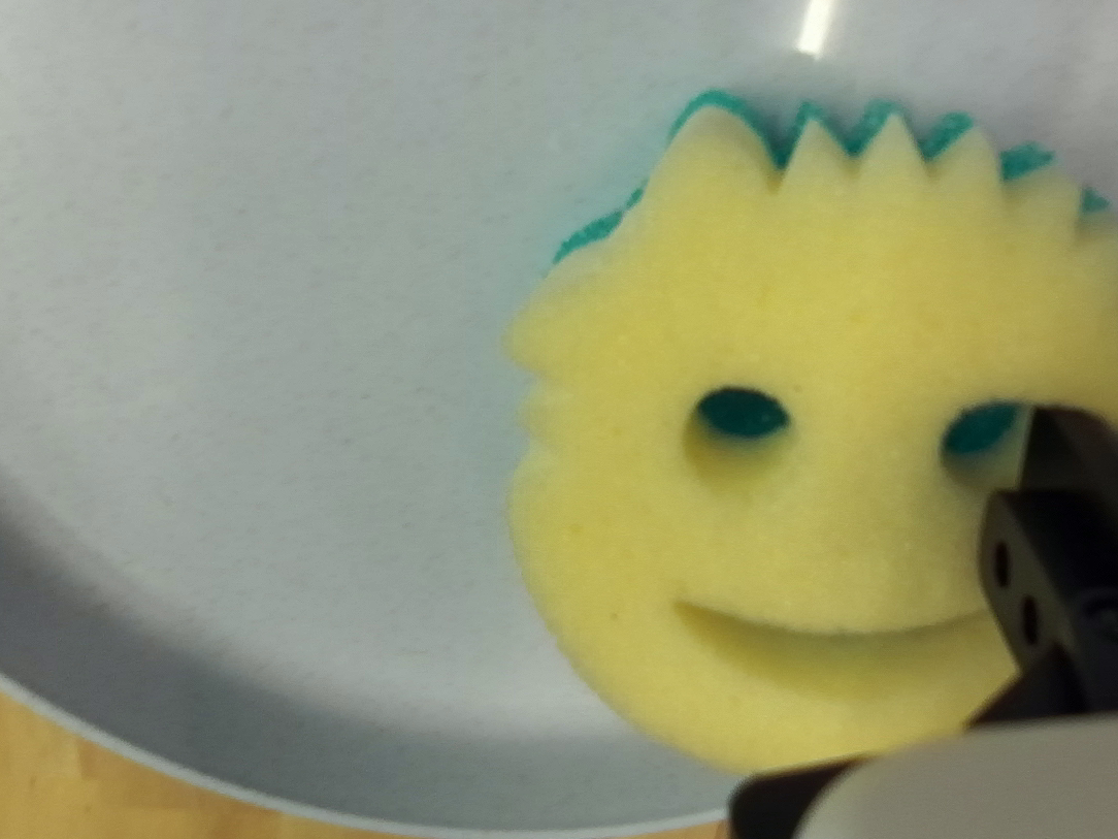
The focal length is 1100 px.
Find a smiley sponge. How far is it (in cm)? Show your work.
Pixel: (800, 332)
Edges: (622, 713), (991, 147)
Size in pixels = √((991 − 622)² + (713 − 147)²) = 676 px
True size ≈ 9.4 cm
Distance = focal length × true size / size in pixels = 1100 × 9.4 / 676 = 15.3 cm
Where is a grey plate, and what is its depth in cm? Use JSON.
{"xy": [126, 208], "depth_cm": 16.5}
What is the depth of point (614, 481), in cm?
15.2
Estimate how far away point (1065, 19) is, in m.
0.17
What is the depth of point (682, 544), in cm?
15.6
